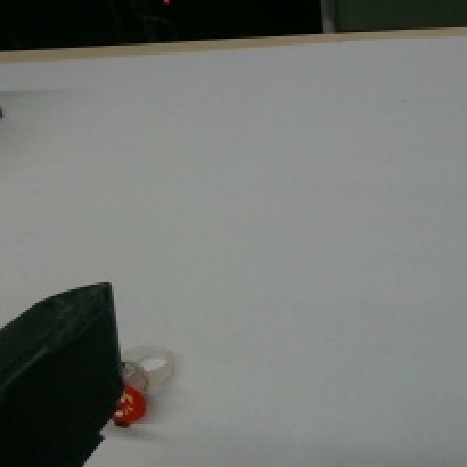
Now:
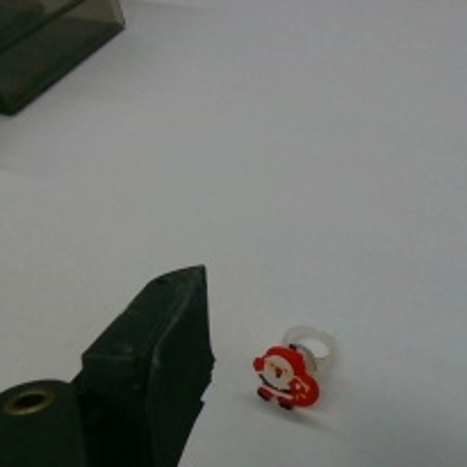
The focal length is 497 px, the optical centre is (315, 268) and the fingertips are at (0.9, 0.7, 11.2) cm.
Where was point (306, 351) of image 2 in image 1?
[135, 367]
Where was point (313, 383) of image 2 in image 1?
[136, 395]
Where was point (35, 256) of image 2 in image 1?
out of view
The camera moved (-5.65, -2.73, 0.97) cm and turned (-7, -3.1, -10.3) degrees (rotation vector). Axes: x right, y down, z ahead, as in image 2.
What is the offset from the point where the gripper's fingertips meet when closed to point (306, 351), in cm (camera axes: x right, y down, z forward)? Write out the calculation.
Same point in image 1: (135, 367)
Lens distortion: small
Without the rotation = (135, 367) rotated by (7, 3.1, 10.3) degrees = (158, 274)
Shift in x = 158 - 306 = -148 px
Pixels from centre = 158 - 315 = -157 px
Depth = (focal length * move right - pixels from centre * move ahead) / shift = (497 * (-5.65) - (-157) * 0.97) / (-148) = (-2808.05 - (-152.29)) / (-148) = -2655.76 / (-148) = 17.9 cm
Right of the camera = (x - centre x) * depth / focal length = (306 - 315) * 17.9 / 497 = -0.3 cm
Down from the camera = (y - centre y) * depth / focal length = (351 - 268) * 17.9 / 497 = 3.0 cm
Offset = (right, down, depth) - fingertips = (-0.3, 3.0, 17.9) - (0.9, 0.7, 11.2) = (-1.2, 2.3, 6.7) cm
Between the fingers? no
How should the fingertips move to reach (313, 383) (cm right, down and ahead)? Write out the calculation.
Same point in image 1: (136, 395)
Lens distortion: small
Without the rotation = (136, 395) rotated by (7, 3.1, 10.3) degrees = (155, 300)
Shift in x = 155 - 313 = -158 px
Pixels from centre = 155 - 315 = -160 px
Depth = (focal length * move right - pixels from centre * move ahead) / shift = (497 * (-5.65) - (-160) * 0.97) / (-158) = (-2808.05 - (-155.2)) / (-158) = -2652.85 / (-158) = 16.8 cm
Right of the camera = (x - centre x) * depth / focal length = (313 - 315) * 16.8 / 497 = -0.1 cm
Down from the camera = (y - centre y) * depth / focal length = (383 - 268) * 16.8 / 497 = 3.9 cm
Offset = (right, down, depth) - fingertips = (-0.1, 3.9, 16.8) - (0.9, 0.7, 11.2) = (-1.0, 3.2, 5.6) cm
Between the fingers? no
